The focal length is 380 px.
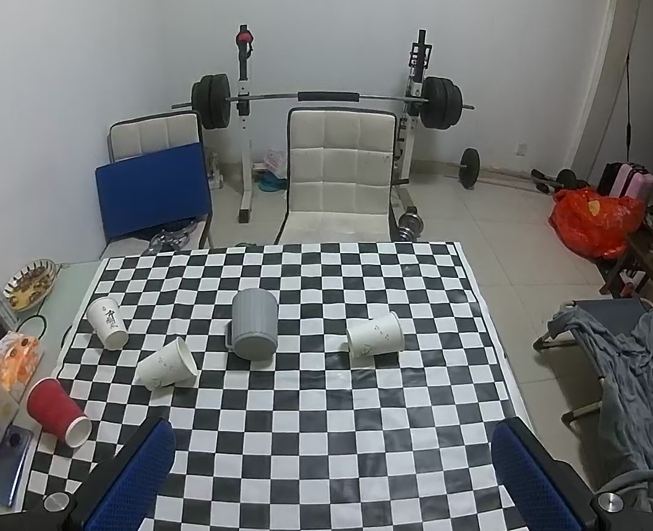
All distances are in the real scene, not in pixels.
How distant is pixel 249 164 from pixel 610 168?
294.1 centimetres

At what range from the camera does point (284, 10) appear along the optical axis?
74.73 inches

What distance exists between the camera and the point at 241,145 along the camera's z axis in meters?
2.445

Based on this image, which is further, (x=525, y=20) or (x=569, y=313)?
(x=525, y=20)

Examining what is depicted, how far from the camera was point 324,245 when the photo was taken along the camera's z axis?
916 millimetres

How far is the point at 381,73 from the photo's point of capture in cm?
223.5

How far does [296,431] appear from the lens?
1.863ft

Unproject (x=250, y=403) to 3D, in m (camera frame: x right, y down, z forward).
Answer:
(-0.128, 0.228, 0.603)

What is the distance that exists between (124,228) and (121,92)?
25.77 inches

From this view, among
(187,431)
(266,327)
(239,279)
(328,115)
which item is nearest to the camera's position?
(187,431)

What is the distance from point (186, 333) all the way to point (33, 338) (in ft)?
1.163

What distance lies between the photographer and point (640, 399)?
3.617 feet

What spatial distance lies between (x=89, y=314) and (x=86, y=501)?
72.9 cm

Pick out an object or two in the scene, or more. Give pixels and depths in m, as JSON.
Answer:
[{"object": "grey mug", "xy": [255, 323], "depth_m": 0.642}, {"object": "red cup", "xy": [57, 408], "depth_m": 0.491}, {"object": "printed cup", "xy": [107, 321], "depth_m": 0.649}, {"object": "white cup", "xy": [167, 364], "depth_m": 0.580}]

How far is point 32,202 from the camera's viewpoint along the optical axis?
2.930ft

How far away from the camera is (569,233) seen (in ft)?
7.057

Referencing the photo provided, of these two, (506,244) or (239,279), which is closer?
(239,279)

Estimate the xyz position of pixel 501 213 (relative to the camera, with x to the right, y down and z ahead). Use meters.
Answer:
(1.202, -0.383, 2.449)
